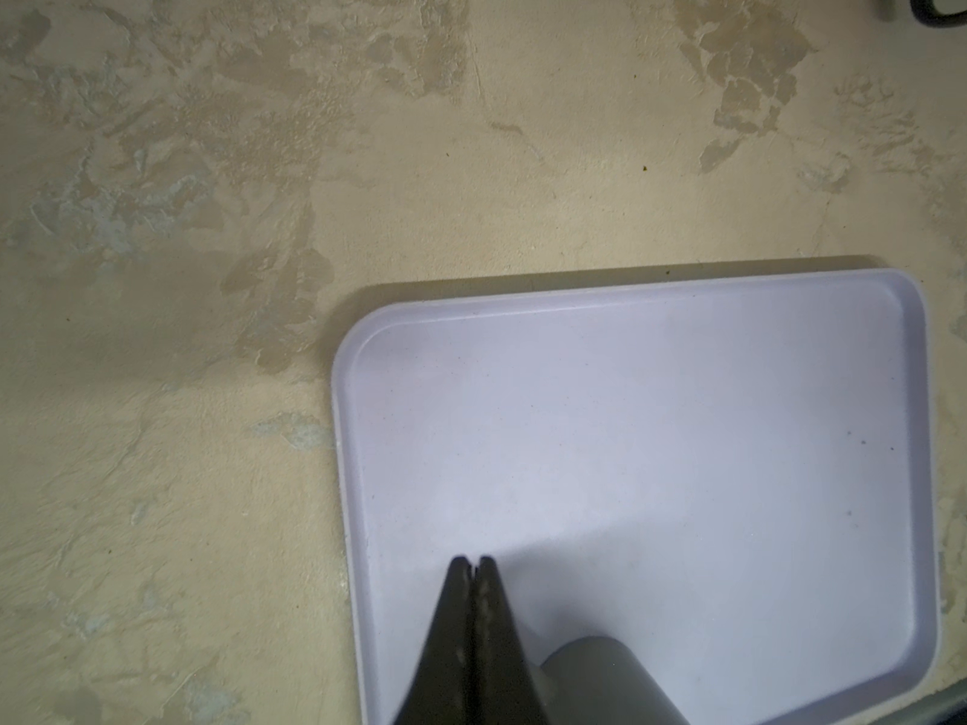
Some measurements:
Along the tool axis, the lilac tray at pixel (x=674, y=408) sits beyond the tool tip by 13.4 centimeters.
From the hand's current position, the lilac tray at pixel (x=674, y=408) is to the right.
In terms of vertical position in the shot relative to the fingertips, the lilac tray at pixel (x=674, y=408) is further up.
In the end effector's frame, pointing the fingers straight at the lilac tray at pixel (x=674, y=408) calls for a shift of 11.2 centimeters right and 4.6 centimeters down.
